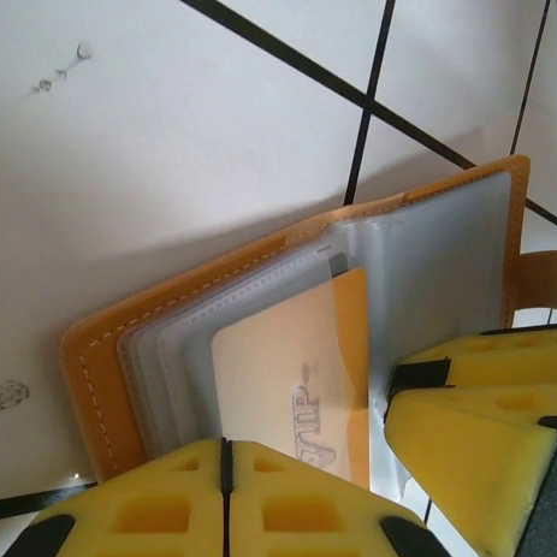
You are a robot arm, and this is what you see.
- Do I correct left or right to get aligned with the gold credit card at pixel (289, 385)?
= right
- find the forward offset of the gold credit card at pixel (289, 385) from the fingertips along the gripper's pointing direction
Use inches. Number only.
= 0.9
